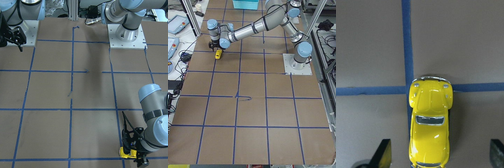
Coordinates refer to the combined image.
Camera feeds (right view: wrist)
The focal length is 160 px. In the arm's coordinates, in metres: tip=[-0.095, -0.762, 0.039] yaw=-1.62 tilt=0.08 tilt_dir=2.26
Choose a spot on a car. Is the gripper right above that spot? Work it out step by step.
Car: at (429, 133)
Spot straight below the gripper: (439, 142)
Offset right in the picture ≈ -0.011 m
Offset up in the picture ≈ 0.010 m
Picture right, in the arm's axes = (cos(yaw), sin(yaw)) = (cos(-1.62), sin(-1.62)) = (-0.049, -0.999)
Picture up, in the arm's axes = (-sin(yaw), cos(yaw)) = (0.999, -0.049)
Move = offset right * picture right + offset up * picture up = -0.011 * (-0.049, -0.999) + 0.010 * (0.999, -0.049) = (0.011, 0.010) m
New position = tip + move = (-0.095, -0.762) + (0.011, 0.010) = (-0.084, -0.752) m
Length of the move = sqrt(0.011^2 + 0.010^2) = 0.015 m
Lined up (within 0.02 m)? 0.015 < 0.02, so yes
